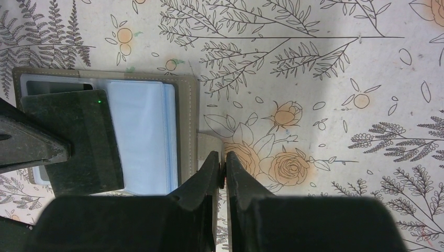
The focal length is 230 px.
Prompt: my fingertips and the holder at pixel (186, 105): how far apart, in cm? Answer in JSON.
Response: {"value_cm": 4.8}

